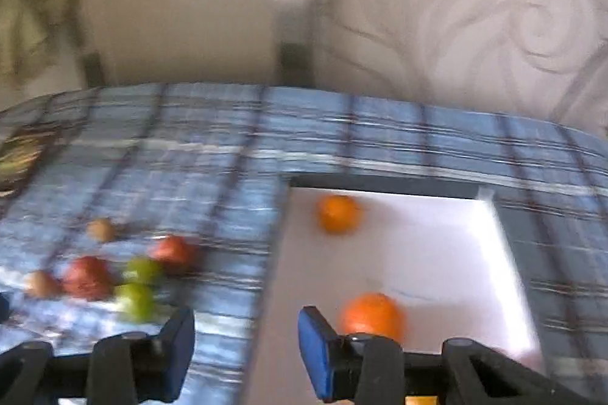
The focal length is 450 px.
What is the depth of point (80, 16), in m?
0.66
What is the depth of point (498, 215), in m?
0.32
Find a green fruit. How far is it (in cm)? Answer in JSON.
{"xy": [134, 298], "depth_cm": 30.8}
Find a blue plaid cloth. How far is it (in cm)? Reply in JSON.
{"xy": [195, 160], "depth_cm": 48.2}
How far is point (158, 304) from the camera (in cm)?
32.5
